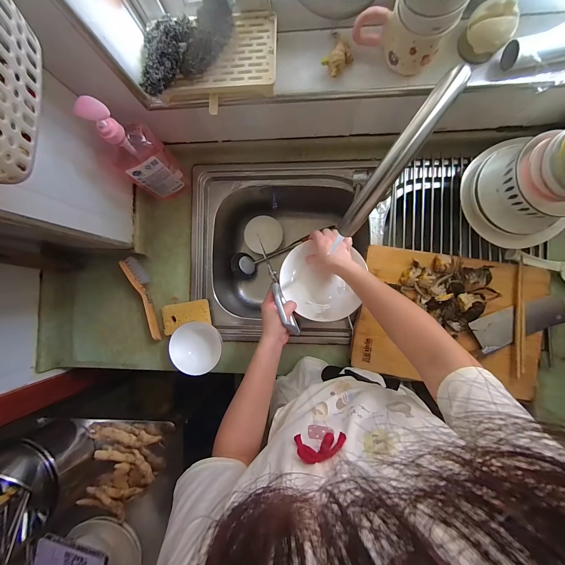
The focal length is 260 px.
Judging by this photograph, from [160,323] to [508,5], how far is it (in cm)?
83.5

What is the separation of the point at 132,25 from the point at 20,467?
887mm

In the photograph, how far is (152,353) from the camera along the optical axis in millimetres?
651

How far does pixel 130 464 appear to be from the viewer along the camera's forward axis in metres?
0.66

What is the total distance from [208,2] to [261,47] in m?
0.09

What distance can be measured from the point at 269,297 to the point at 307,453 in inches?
11.26

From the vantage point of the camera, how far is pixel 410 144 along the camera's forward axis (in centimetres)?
24.0

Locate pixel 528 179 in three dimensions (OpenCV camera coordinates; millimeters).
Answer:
(440, -184, 467)

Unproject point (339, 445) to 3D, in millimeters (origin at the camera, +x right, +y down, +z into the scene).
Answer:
(61, 176, 281)

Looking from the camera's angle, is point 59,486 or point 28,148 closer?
point 28,148

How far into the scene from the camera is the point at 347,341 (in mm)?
610

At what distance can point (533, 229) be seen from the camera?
19.95 inches

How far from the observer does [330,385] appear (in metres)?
0.45

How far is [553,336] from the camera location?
0.56m

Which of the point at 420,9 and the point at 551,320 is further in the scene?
the point at 551,320

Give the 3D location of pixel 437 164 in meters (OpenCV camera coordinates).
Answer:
(0.352, -0.269, 0.593)

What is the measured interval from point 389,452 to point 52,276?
807 millimetres

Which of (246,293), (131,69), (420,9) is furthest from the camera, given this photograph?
(246,293)

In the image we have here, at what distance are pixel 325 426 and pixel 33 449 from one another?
2.244 ft

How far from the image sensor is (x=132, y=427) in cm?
66.1

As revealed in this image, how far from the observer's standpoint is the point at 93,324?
685 mm

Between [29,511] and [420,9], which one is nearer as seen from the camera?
[420,9]

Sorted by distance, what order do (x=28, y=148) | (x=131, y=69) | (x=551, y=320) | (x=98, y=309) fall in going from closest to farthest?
(x=28, y=148) → (x=131, y=69) → (x=551, y=320) → (x=98, y=309)
